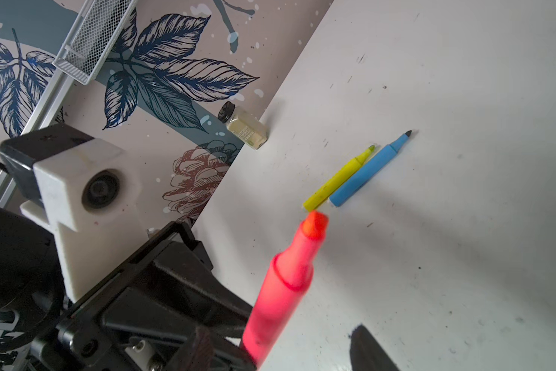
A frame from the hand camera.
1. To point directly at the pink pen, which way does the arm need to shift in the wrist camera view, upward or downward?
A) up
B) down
A)
